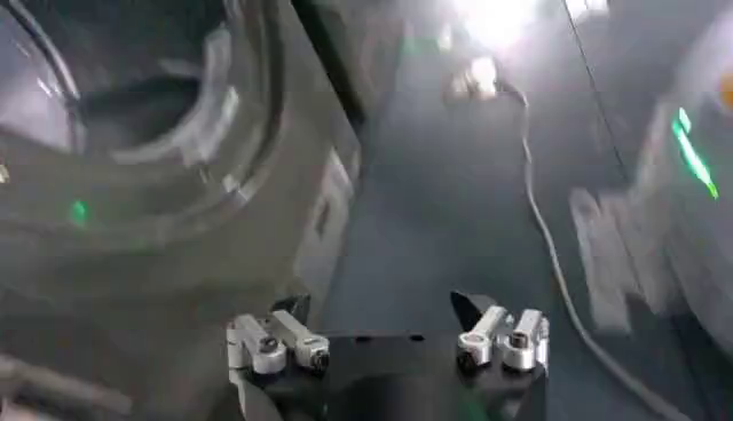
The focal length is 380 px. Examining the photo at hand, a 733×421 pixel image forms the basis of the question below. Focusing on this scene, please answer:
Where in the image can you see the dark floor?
(458, 206)

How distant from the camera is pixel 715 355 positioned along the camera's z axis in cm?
43.2

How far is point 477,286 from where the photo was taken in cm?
57.6
